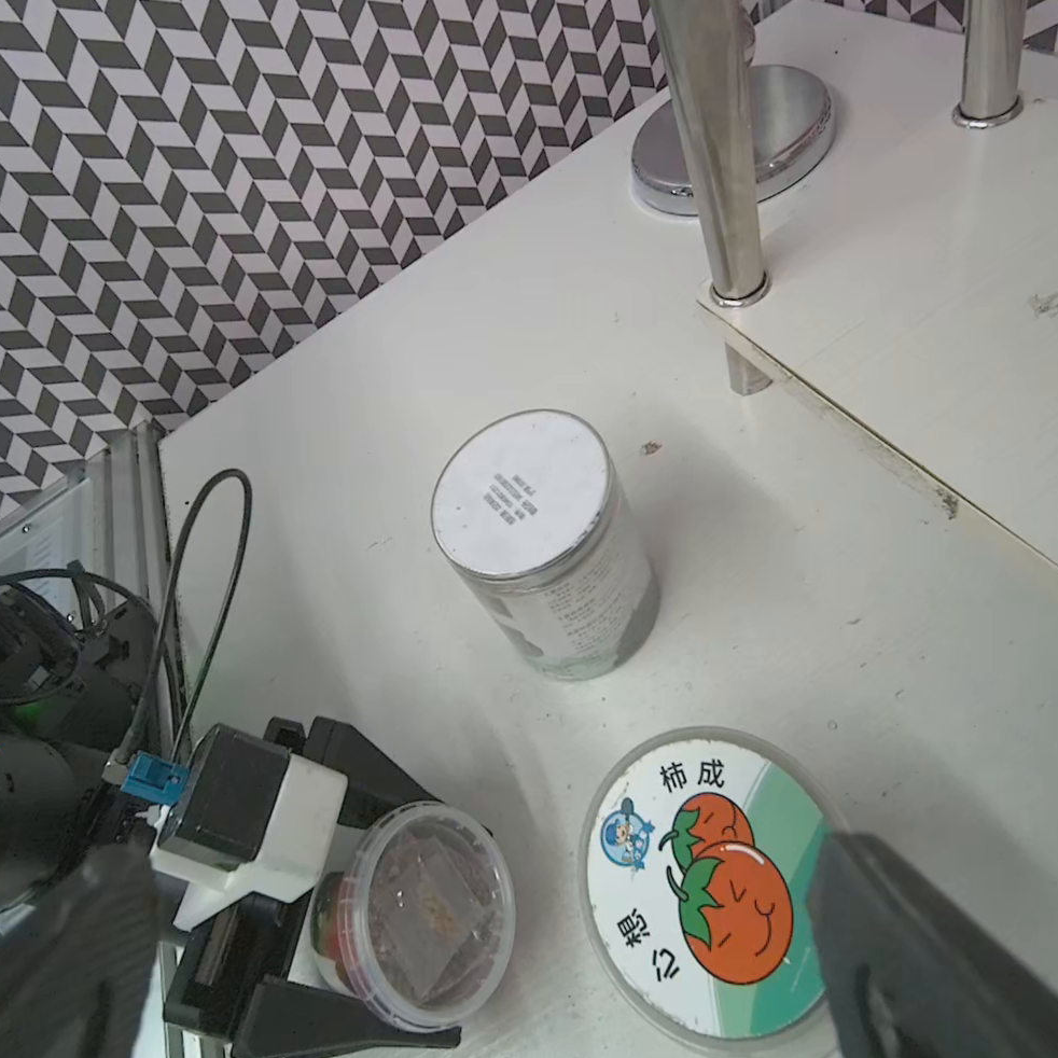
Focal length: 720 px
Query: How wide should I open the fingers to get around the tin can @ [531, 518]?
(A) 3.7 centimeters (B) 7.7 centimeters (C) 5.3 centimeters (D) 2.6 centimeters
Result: B
